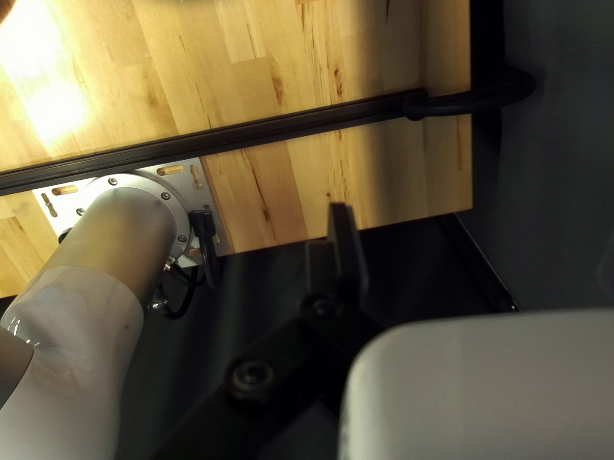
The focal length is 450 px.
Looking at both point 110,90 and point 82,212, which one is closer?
point 110,90

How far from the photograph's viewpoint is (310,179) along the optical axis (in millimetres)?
493

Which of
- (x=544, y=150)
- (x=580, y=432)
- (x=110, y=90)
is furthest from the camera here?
(x=544, y=150)

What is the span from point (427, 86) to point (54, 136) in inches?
14.93

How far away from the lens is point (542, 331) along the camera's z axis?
7.7 cm

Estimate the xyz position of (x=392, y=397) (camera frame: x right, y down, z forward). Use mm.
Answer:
(13, 25, 68)

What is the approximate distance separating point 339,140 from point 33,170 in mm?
324

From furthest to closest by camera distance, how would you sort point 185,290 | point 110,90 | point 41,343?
point 185,290 → point 110,90 → point 41,343

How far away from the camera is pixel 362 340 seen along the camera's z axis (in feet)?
0.304

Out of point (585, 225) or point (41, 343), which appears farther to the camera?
point (585, 225)

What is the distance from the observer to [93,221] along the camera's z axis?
40.5cm

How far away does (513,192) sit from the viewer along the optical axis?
1.940 feet

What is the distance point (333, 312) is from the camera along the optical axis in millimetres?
102

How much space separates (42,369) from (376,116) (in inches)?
13.84

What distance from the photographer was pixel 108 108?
0.444 m

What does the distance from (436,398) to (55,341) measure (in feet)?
0.968

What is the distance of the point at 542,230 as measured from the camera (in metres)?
0.550

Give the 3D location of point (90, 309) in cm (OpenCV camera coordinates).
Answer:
(-15.7, 5.8, 32.5)

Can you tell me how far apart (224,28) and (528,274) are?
48.1 centimetres

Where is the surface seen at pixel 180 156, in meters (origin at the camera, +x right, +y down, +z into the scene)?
(-0.130, -0.076, 0.463)

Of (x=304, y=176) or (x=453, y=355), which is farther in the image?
(x=304, y=176)

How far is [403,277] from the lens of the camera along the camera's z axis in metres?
0.681

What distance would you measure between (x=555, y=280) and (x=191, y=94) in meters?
0.462
